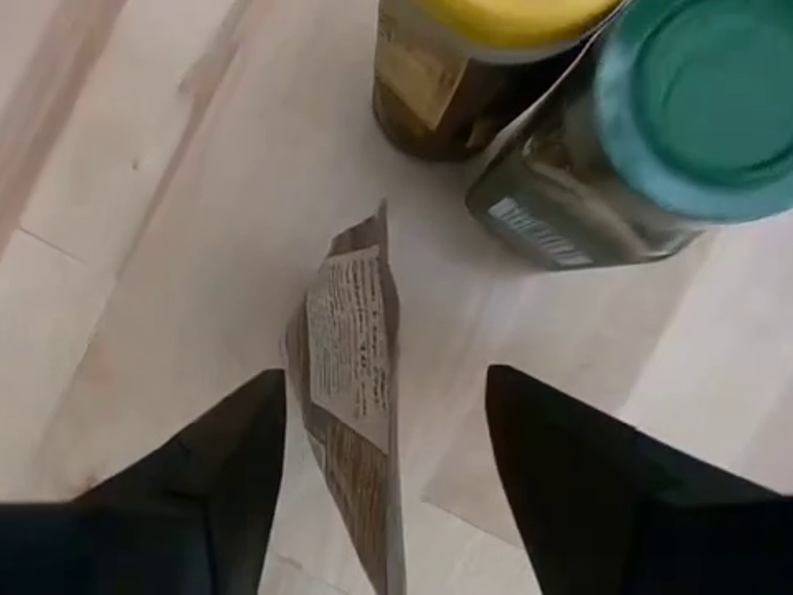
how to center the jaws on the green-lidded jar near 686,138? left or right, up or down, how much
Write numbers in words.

right: five centimetres / up: five centimetres

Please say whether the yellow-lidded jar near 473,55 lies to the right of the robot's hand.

yes

